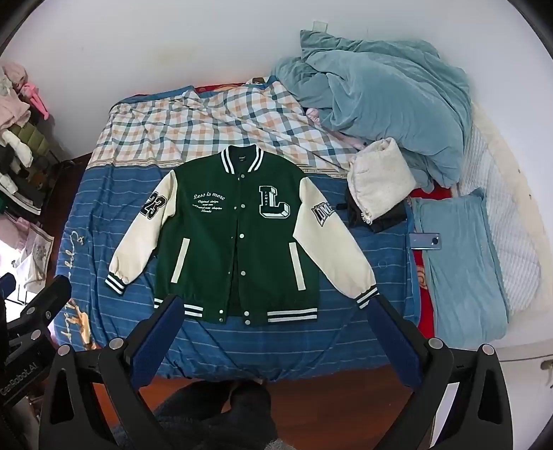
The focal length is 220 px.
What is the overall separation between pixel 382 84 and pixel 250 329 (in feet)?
3.01

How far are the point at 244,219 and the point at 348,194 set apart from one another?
37.9 centimetres

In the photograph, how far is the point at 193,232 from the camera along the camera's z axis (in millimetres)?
673

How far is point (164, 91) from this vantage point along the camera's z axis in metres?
1.01

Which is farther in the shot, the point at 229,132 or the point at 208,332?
the point at 229,132

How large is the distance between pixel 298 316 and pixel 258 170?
1.700 ft

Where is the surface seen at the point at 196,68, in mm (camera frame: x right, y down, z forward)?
(-435, -868, 920)

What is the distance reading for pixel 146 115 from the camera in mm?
897

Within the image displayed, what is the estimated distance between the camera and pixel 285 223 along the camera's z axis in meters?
0.71

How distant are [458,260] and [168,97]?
5.183 feet

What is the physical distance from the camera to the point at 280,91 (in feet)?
2.83

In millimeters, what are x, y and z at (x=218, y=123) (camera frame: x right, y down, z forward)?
(-256, -453, 881)

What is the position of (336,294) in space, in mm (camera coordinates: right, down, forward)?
(182, 210, 625)

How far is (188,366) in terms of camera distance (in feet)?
1.62

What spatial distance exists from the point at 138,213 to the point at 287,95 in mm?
789

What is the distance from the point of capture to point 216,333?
55.0 cm

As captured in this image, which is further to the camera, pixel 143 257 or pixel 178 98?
pixel 178 98

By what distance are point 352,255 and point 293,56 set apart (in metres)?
1.05

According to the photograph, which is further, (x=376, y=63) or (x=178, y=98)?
(x=178, y=98)

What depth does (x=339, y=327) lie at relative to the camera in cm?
58.0

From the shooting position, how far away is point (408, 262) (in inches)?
26.06
